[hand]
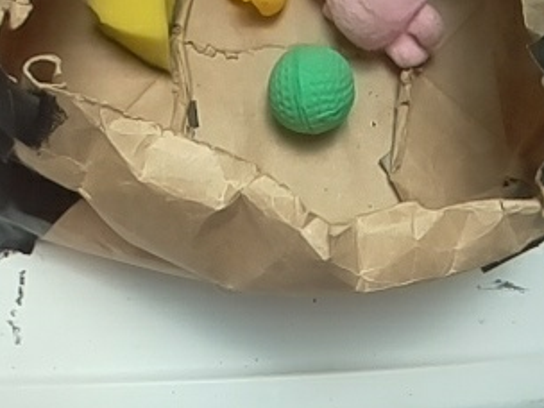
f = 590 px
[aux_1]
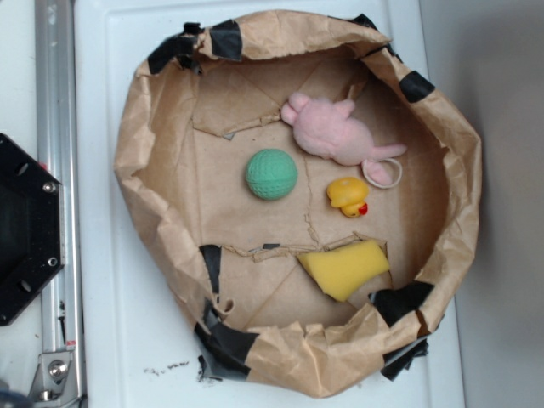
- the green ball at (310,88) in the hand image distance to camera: 270 millimetres.
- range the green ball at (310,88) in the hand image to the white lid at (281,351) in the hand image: 119 millimetres.
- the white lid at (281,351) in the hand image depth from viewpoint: 271 millimetres.
